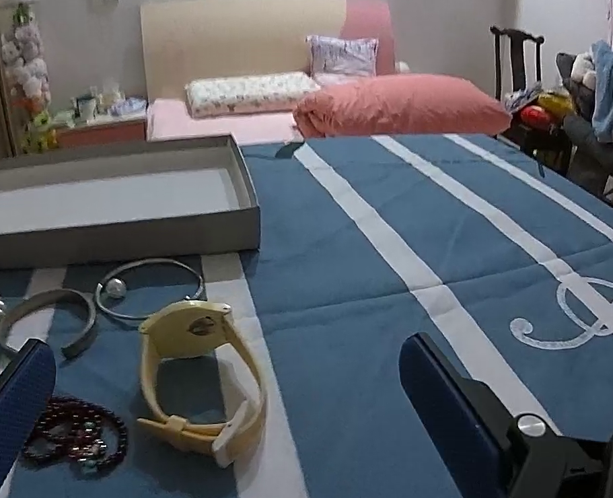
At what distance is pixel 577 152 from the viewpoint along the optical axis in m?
1.70

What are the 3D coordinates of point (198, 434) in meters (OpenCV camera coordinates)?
(-0.040, 0.075, 0.151)

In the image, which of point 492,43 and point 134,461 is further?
point 492,43

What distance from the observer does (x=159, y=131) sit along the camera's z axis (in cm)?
160.6

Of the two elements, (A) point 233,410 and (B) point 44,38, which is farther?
(B) point 44,38

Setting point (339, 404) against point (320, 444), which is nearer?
point (320, 444)

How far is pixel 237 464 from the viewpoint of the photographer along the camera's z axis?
0.16 meters

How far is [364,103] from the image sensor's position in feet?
4.08

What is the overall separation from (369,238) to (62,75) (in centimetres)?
225.2

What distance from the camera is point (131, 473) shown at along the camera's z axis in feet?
0.48

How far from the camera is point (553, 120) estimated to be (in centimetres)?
192.5

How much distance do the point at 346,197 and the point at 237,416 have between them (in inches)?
10.70

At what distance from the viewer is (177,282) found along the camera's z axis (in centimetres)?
26.9

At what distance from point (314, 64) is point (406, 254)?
2.09 meters

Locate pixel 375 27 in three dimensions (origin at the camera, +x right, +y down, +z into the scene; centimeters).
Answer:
(45.7, -128.8, 220.6)

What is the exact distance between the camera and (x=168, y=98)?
6.777ft

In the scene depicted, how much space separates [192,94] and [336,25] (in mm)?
961

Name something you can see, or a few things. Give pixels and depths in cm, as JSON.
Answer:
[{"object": "pale yellow plastic wristwatch", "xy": [202, 377], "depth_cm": 20.1}]
